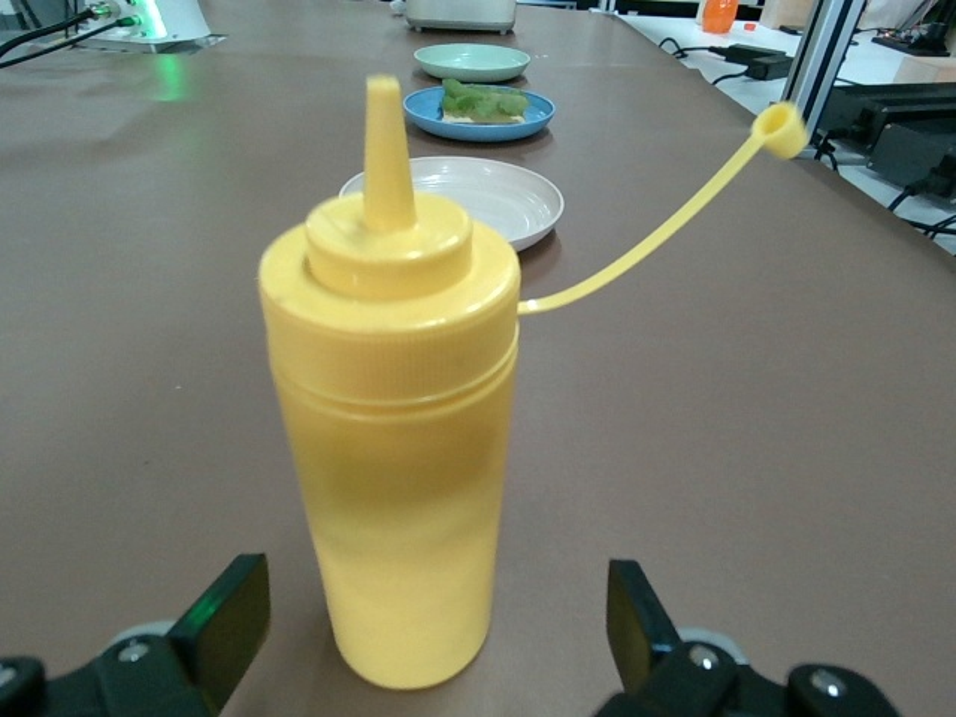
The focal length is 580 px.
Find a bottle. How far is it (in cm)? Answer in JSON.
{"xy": [390, 292], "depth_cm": 11.5}
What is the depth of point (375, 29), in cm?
127.2
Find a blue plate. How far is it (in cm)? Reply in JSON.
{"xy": [423, 105], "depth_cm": 76.6}
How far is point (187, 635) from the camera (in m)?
0.11
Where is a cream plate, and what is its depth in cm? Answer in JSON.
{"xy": [502, 194], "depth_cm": 55.5}
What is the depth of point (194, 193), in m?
0.56
